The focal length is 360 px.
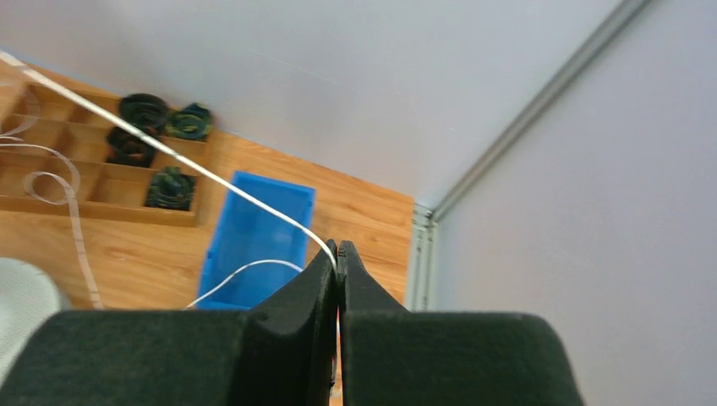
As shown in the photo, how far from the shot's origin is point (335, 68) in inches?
26.20

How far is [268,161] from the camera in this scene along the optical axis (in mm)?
836

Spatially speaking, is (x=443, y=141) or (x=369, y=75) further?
(x=443, y=141)

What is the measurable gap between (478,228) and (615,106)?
32.2cm

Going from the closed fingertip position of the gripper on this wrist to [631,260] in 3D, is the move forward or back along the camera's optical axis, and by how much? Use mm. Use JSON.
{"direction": "forward", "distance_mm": 238}

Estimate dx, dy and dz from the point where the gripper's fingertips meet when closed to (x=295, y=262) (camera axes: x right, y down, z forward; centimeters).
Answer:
(-11.1, 10.2, 56.4)

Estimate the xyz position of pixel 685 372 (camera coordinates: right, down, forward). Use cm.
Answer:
(28.3, 14.7, 31.0)

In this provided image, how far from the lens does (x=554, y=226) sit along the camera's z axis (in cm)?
52.0

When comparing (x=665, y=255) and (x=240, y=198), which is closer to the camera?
(x=665, y=255)

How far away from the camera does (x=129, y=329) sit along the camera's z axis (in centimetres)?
3.2

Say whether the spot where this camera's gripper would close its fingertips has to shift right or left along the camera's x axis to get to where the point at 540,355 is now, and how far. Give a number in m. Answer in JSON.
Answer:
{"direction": "right", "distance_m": 0.022}

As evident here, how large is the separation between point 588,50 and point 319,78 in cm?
44.5

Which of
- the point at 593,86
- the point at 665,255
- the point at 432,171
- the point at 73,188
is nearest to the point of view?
the point at 665,255

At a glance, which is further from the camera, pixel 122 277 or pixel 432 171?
pixel 432 171

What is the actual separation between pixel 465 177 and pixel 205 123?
1.886 feet

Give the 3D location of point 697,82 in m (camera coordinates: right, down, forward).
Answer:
(0.365, -0.126, 0.385)

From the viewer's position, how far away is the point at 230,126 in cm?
82.7

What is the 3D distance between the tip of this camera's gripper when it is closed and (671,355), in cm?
35.7

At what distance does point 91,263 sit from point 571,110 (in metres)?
0.819

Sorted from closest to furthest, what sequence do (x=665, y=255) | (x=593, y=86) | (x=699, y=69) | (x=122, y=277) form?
(x=665, y=255), (x=699, y=69), (x=593, y=86), (x=122, y=277)

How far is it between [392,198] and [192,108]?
491mm

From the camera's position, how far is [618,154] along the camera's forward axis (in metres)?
0.450

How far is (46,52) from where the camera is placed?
752 mm

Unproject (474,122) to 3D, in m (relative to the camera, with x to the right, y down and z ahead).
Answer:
(0.231, -0.152, 0.701)

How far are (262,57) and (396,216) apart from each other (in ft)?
1.468

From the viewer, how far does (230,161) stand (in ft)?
2.633

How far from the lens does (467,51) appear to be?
0.596 m
